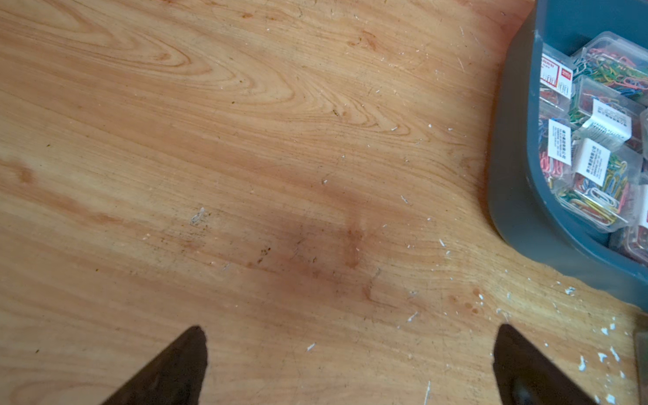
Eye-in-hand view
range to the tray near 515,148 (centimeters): 17.3
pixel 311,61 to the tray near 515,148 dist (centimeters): 17.1
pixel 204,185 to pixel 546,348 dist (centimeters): 25.1
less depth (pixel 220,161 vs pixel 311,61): pixel 220,161
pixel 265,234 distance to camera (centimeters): 19.9
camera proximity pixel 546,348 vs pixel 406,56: pixel 546,348
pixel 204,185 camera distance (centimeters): 20.5
